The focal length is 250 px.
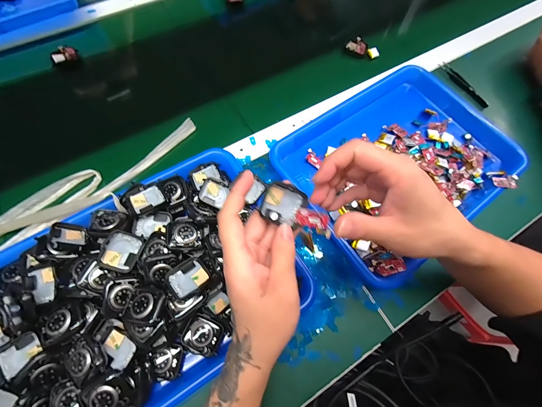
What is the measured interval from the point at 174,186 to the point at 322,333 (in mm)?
263

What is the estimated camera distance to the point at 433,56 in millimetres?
1105

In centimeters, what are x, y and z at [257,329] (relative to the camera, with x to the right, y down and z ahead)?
(-1.0, 9.7, 18.9)

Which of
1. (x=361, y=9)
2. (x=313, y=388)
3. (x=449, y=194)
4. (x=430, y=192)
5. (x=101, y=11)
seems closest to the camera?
(x=430, y=192)

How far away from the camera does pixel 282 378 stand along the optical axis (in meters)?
0.284

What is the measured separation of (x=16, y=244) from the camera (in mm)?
312

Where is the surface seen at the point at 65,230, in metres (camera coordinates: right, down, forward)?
(-0.250, 0.033, 0.299)

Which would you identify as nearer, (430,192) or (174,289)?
(430,192)

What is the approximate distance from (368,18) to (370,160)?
1.281 m

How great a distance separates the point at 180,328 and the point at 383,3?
1.392m

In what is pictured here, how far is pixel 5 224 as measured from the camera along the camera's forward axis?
1.062ft

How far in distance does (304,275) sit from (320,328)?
0.068 metres

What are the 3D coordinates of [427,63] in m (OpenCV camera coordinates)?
(0.708, -0.634, 1.118)

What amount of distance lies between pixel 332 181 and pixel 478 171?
29.5cm

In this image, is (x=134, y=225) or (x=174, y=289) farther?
(x=134, y=225)

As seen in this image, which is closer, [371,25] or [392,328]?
[392,328]

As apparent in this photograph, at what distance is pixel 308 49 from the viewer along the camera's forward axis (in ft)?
3.647

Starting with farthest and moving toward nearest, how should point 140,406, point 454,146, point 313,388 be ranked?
1. point 454,146
2. point 313,388
3. point 140,406

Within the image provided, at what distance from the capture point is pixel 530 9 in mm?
769

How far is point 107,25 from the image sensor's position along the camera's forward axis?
0.704 meters

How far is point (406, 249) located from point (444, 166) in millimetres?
250

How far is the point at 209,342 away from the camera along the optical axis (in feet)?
0.901

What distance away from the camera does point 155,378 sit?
0.267 m
